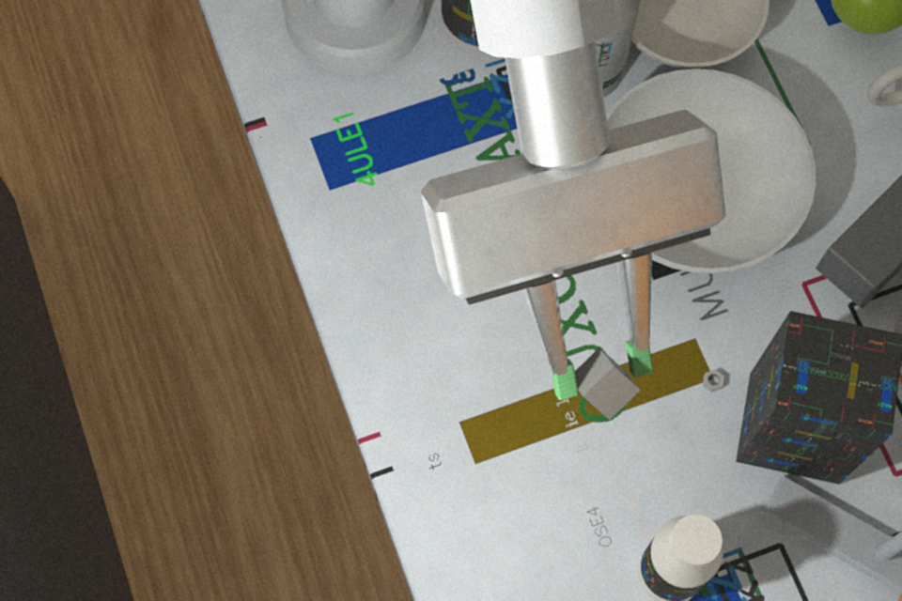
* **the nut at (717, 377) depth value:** 1045 mm
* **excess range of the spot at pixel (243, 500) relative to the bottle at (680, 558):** 765 mm
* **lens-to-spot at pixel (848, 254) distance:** 1039 mm
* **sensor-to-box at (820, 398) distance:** 910 mm
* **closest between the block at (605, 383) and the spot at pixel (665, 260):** The block at (605, 383)
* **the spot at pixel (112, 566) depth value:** 1547 mm
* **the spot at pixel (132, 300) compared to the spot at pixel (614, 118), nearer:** The spot at pixel (614, 118)
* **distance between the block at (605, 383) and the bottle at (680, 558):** 205 mm
